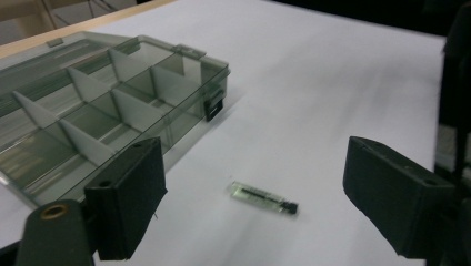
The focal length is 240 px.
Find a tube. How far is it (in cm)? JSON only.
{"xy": [263, 196], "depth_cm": 18.3}
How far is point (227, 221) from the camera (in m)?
0.171
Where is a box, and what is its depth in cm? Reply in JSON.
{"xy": [83, 111], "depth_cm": 19.6}
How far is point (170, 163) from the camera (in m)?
0.205
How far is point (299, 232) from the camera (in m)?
0.168
